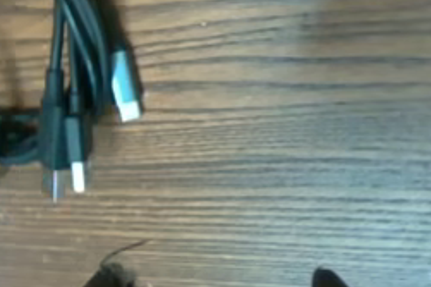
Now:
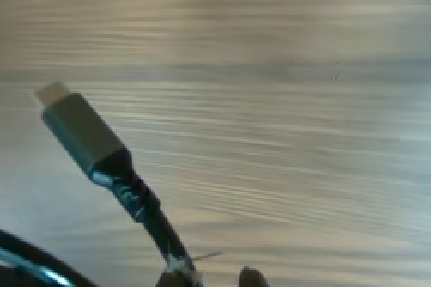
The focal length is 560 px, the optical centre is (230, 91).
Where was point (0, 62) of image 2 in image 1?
out of view
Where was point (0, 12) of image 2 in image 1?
out of view
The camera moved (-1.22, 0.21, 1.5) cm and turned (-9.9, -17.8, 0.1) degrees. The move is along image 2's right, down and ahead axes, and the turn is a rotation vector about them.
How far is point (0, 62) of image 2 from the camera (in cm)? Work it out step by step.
Same point in image 1: out of view, so can't triangulate
Estimated depth ~ 36.3 cm
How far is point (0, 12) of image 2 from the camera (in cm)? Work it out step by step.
Same point in image 1: out of view, so can't triangulate
Estimated depth ~ 33.6 cm
